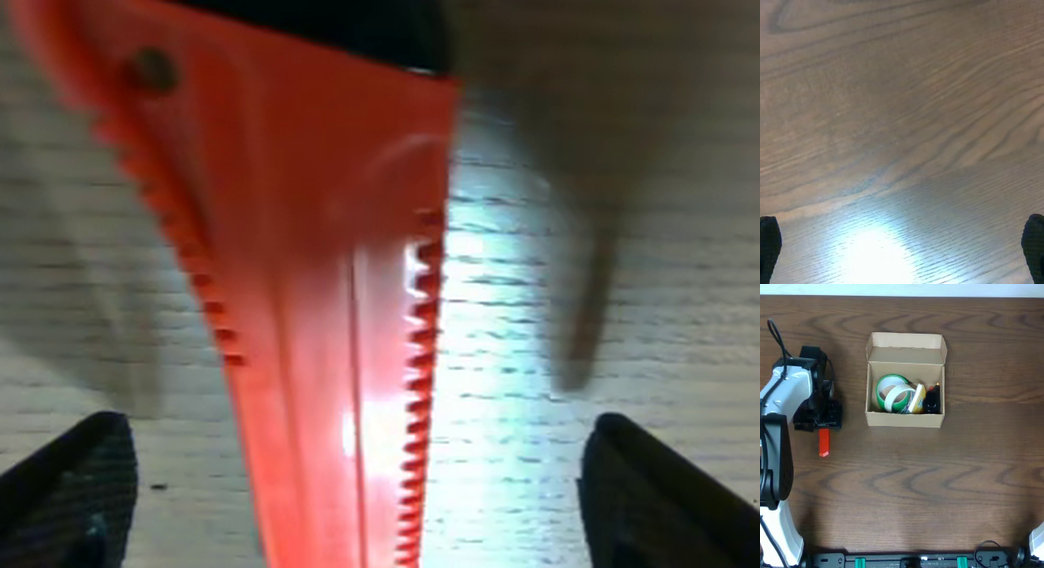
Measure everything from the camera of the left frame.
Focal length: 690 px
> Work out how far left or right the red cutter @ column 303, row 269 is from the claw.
For the red cutter @ column 303, row 269: 0.004m to the left.
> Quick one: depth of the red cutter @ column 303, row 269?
Looks like 0.069m.
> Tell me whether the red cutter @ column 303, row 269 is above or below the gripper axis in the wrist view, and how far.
You need 0.036m up.
